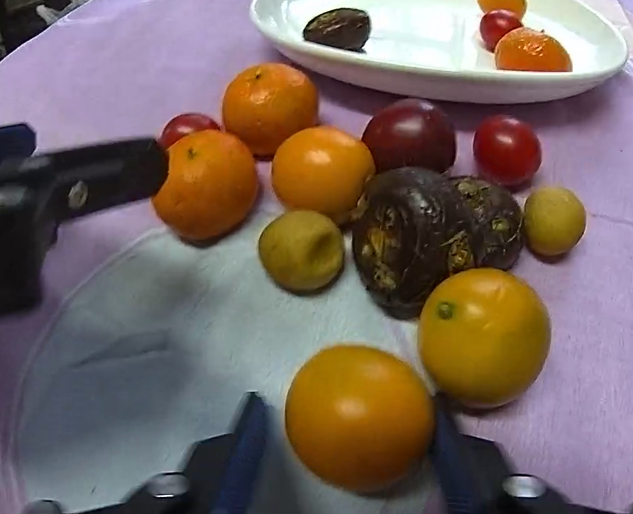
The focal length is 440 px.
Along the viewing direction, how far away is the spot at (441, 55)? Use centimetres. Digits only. 24.6
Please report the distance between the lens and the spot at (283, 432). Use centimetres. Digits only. 12.2
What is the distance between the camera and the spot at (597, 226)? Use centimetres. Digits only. 15.9
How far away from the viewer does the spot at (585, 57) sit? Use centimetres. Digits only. 23.4
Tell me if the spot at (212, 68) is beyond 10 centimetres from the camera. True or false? True.
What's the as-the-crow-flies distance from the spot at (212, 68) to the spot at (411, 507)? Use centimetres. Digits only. 27.6
